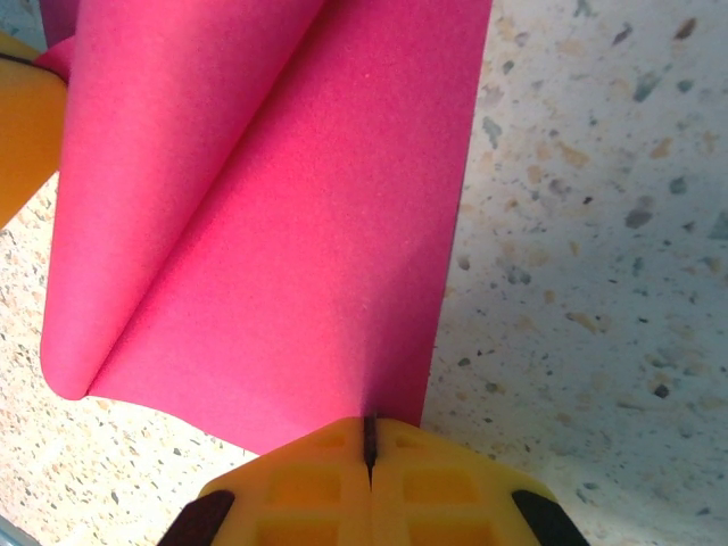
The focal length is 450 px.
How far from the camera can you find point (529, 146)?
0.212 feet

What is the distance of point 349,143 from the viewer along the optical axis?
74mm

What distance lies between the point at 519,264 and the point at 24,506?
236 mm

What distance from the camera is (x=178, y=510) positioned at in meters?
0.139

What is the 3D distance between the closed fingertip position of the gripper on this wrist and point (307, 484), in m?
0.025

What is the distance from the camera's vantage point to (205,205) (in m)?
0.090

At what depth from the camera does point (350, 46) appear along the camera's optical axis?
0.225 ft

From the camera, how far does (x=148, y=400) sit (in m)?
0.123

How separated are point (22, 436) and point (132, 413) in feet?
0.252

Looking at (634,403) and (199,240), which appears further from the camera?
(199,240)

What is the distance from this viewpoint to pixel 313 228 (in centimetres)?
8.2

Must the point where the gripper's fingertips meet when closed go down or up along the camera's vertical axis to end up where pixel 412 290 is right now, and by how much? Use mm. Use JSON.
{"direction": "up", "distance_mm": 32}

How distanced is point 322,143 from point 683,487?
8.1 centimetres

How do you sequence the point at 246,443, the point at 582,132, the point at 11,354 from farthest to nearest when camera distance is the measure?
the point at 11,354
the point at 246,443
the point at 582,132

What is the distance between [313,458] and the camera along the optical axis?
0.073 m

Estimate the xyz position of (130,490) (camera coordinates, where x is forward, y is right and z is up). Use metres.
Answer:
(0.148, -0.079, -0.072)

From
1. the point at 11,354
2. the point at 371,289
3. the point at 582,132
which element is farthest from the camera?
the point at 11,354

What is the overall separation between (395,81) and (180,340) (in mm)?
78

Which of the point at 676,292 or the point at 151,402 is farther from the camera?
the point at 151,402

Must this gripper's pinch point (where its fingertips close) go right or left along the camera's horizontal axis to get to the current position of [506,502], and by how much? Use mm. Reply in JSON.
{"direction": "right", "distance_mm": 18}

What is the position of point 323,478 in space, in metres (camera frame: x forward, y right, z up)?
(0.070, -0.007, -0.032)

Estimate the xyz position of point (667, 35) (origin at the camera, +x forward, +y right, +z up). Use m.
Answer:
(0.054, 0.037, 0.030)

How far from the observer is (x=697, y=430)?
6.7cm

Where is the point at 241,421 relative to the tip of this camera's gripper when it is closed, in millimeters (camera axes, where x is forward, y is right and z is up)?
(17, -32, -1)

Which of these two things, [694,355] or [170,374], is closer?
[694,355]

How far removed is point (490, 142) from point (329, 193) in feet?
0.093

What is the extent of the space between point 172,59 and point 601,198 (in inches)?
2.47
